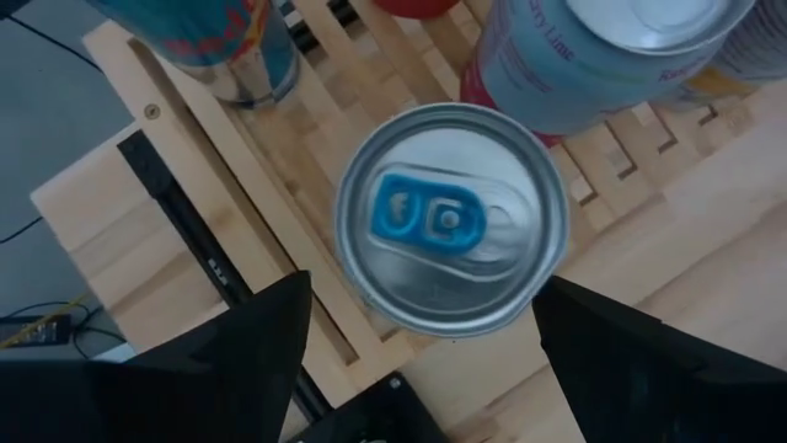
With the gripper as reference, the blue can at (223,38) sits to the left.
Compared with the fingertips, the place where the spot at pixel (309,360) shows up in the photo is lower.
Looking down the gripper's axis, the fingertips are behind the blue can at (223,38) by 0.064m.
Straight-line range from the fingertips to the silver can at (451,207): 0.026m.
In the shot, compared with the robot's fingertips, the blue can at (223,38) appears higher.
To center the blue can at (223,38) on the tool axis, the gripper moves 0.074m to the left and 0.070m up.
